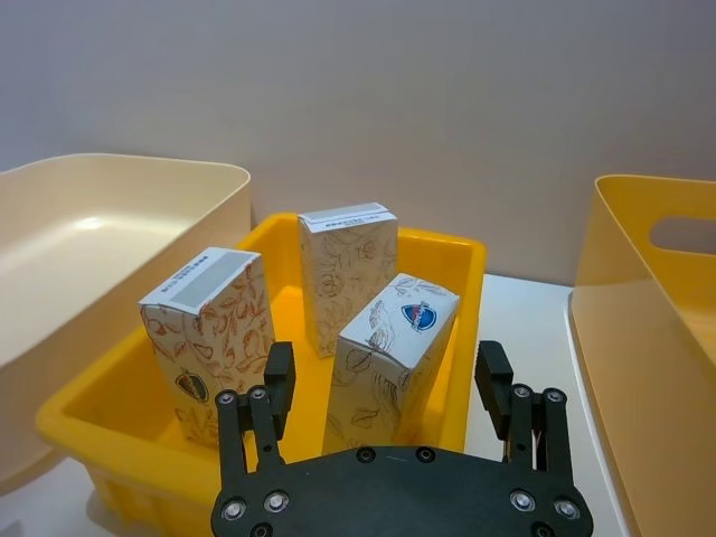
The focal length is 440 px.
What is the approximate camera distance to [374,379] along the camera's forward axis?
0.604ft

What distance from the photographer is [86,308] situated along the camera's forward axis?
0.241 meters

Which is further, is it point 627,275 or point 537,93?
point 537,93

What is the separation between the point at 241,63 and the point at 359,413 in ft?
1.147

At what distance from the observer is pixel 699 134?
1.098 feet

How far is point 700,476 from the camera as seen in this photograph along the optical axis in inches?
6.67

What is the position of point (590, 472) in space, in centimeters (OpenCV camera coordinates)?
(13.3, 11.8, 25.1)

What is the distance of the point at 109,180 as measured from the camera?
0.498 m

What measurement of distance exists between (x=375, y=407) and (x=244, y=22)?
0.359 meters

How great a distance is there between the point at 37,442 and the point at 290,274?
0.212 metres

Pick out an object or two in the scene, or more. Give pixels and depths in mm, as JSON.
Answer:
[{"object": "tilted carton", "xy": [394, 352], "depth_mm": 176}]

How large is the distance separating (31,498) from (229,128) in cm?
34.3

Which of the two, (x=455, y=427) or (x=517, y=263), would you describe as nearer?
(x=455, y=427)

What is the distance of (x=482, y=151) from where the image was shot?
38.6cm

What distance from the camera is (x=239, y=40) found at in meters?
0.398

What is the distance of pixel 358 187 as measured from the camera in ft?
1.435

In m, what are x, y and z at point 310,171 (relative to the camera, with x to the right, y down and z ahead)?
(-0.050, -0.098, 0.444)

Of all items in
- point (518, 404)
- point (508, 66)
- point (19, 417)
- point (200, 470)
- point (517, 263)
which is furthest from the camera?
point (517, 263)
